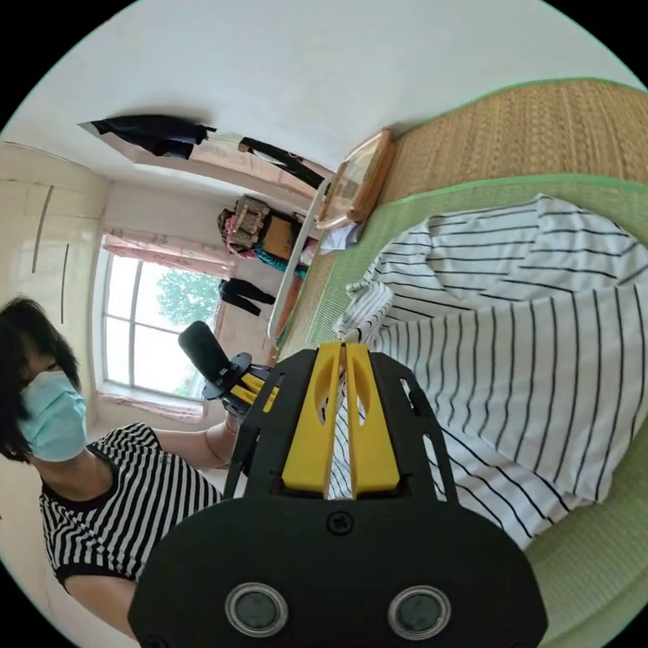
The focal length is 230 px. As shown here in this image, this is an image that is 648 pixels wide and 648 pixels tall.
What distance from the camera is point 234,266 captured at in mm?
3243

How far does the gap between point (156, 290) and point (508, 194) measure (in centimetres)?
420.5

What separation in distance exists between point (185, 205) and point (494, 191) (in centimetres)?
382.2

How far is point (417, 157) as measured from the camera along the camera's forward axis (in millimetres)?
511

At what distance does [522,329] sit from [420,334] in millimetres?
177

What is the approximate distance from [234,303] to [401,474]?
3.683 metres

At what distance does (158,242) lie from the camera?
2.817 m

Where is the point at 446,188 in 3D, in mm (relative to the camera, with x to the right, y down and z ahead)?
(252, -298, 393)

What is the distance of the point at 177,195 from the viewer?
9.017 ft

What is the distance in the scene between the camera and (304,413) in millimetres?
76

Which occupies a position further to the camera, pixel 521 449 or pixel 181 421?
pixel 181 421

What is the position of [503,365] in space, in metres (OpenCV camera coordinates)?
(0.224, 0.047, 0.223)

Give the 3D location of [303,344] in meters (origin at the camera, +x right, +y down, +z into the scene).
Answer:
(-0.088, 0.082, 0.940)

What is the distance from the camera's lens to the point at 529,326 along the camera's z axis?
0.664 ft

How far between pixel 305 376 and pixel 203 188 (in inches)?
131.62

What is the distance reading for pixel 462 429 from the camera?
9.66 inches

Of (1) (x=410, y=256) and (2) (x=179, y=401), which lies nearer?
(1) (x=410, y=256)

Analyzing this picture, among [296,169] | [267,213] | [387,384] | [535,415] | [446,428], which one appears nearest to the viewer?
[387,384]

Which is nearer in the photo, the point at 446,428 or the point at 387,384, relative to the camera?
the point at 387,384

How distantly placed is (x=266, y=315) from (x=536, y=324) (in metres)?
3.702

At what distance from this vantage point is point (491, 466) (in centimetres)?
18.8

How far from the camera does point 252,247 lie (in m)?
2.521

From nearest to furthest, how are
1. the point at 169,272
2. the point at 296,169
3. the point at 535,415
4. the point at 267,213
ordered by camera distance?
the point at 535,415
the point at 296,169
the point at 267,213
the point at 169,272
